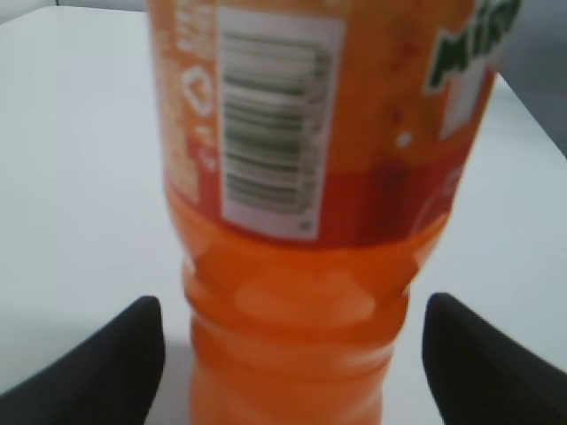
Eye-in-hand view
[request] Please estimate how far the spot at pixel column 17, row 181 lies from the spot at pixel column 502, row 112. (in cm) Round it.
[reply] 38
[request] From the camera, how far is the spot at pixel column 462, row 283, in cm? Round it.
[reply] 22
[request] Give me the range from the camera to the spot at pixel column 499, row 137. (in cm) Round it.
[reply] 35
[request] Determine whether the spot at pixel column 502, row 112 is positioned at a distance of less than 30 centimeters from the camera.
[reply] no
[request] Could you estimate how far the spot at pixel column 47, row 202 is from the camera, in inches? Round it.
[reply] 10
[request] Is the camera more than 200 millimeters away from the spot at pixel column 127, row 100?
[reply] yes
